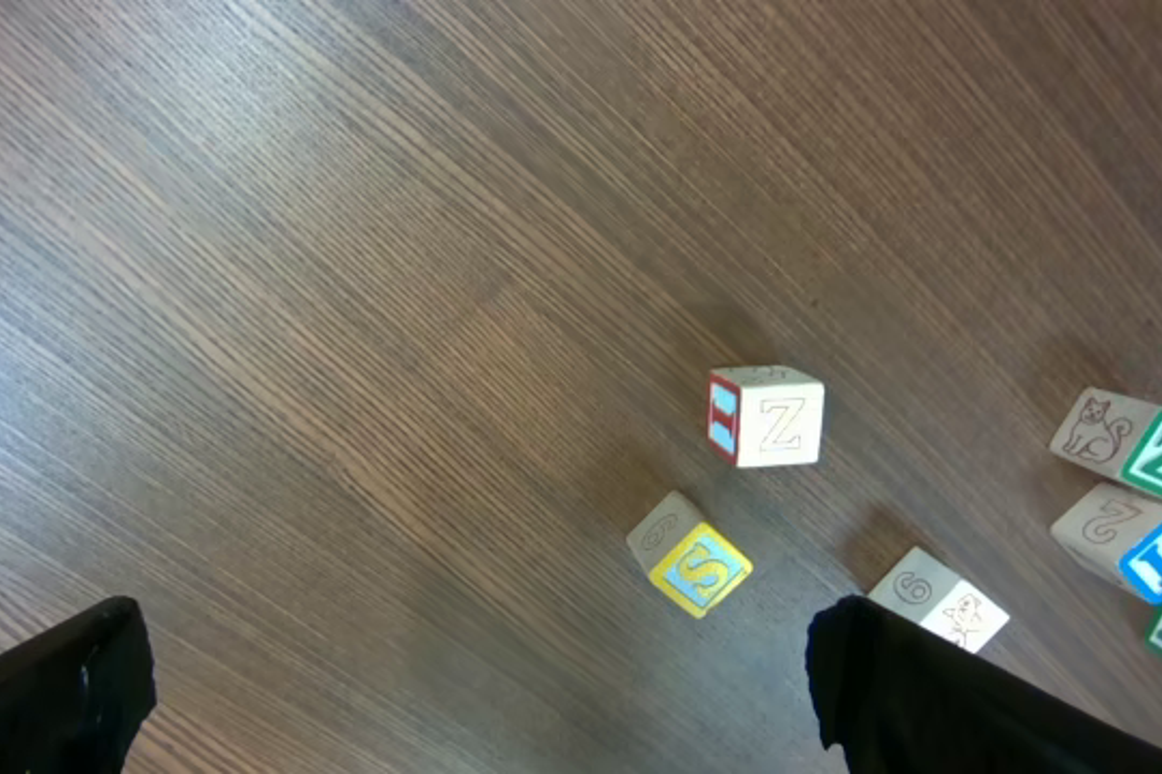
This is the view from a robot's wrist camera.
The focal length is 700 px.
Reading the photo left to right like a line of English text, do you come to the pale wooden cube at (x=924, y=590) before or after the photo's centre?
After
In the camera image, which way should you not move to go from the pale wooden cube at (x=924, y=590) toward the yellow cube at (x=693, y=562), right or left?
Right
